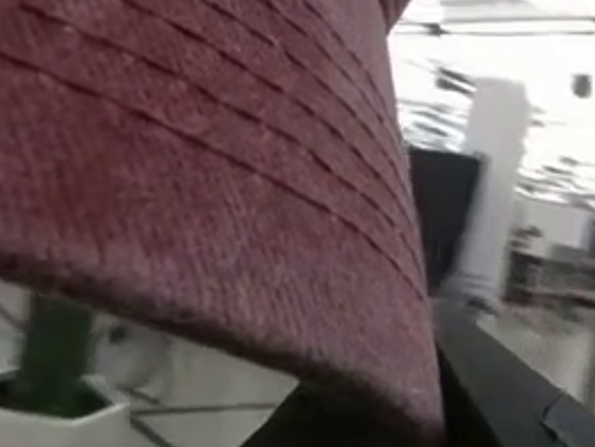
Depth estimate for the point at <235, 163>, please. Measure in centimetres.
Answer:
Depth: 7.2 centimetres.
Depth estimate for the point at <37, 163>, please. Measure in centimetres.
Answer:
Depth: 6.1 centimetres.
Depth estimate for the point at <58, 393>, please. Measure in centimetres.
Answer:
Depth: 65.4 centimetres.
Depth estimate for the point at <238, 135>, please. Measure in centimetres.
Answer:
Depth: 7.3 centimetres.
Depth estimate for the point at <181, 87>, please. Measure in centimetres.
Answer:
Depth: 7.1 centimetres.
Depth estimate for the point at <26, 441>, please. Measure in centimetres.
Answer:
Depth: 61.3 centimetres.
